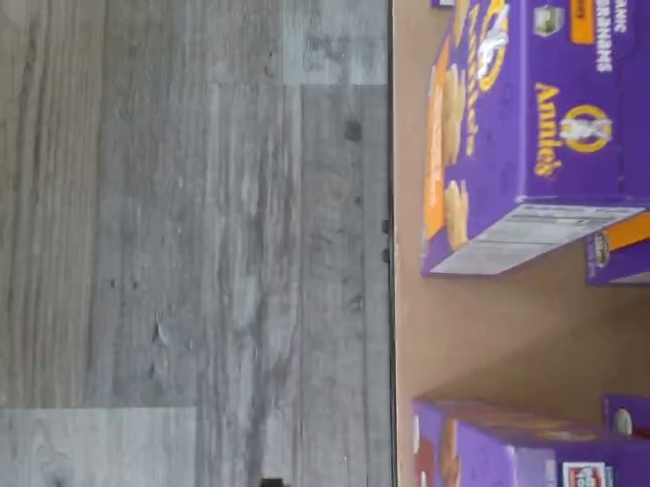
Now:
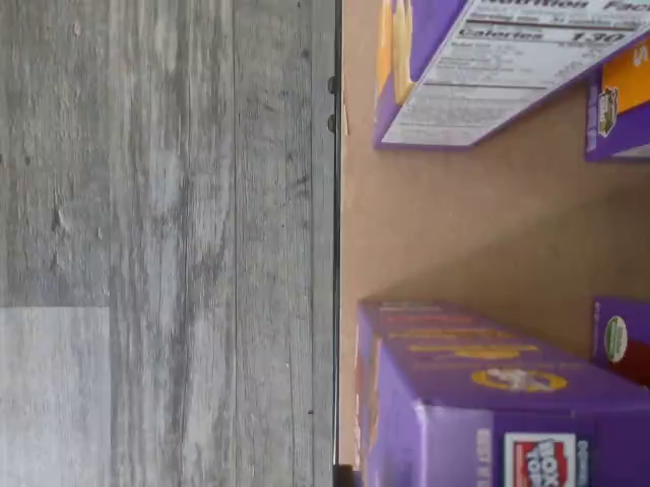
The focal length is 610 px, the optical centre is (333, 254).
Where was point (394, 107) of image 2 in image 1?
[448, 251]
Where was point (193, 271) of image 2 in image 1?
[266, 376]
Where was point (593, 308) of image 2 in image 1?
[603, 404]
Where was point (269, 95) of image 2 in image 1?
[329, 233]
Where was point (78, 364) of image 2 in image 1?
[168, 458]
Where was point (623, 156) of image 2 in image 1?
[617, 282]
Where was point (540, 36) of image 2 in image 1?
[555, 221]
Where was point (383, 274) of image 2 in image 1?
[431, 376]
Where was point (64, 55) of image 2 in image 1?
[169, 203]
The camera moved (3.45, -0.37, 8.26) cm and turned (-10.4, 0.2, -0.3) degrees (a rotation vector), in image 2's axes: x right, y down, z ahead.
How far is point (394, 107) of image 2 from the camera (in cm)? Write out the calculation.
In image 1: (448, 251)
Lens distortion: small
Corrected for the turn = (448, 251) rotated by (10.4, -0.2, 0.3) degrees = (448, 140)
Parallax in x = 448 − 394 = 54 px
Pixels from centre = 448 − 333 = 115 px
Depth = (focal length × move right − pixels from centre × move ahead) ÷ parallax = (610 × 3.45 − 115 × 8.26) ÷ 54 = (2104.5 − 949.9) ÷ 54 = 1154.6 ÷ 54 = 21.4 cm
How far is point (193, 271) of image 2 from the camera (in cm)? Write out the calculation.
In image 1: (266, 376)
Lens distortion: small
Corrected for the turn = (266, 376) rotated by (10.4, -0.2, 0.3) degrees = (265, 263)
Parallax in x = 265 − 193 = 72 px
Pixels from centre = 265 − 333 = -68 px
Depth = (focal length × move right − pixels from centre × move ahead) ÷ parallax = (610 × 3.45 − (-68) × 8.26) ÷ 72 = (2104.5 − (-561.68)) ÷ 72 = 2666.18 ÷ 72 = 37.0 cm
